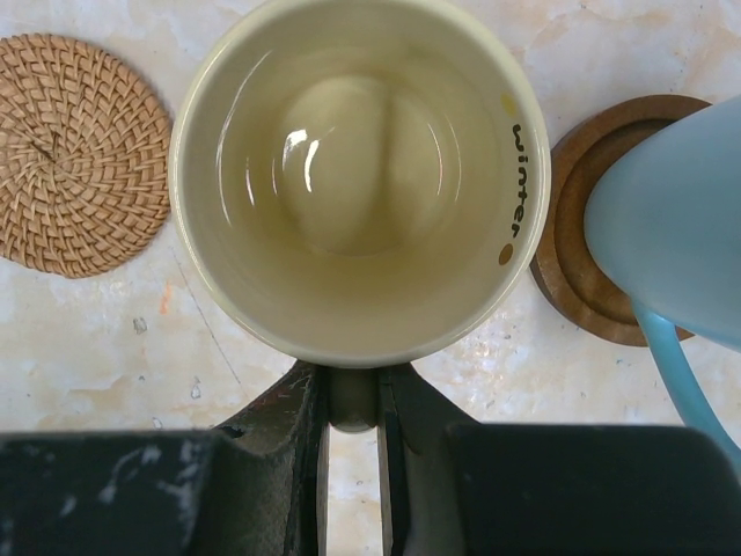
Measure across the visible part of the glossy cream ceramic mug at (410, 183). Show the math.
Physical size ≈ 8.1 cm
Opposite edges: (169, 183), (549, 183)
Size in the image = 549 - 169 = 380 px
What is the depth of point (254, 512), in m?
0.04
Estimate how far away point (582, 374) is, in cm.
21.6
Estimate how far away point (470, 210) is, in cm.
11.7
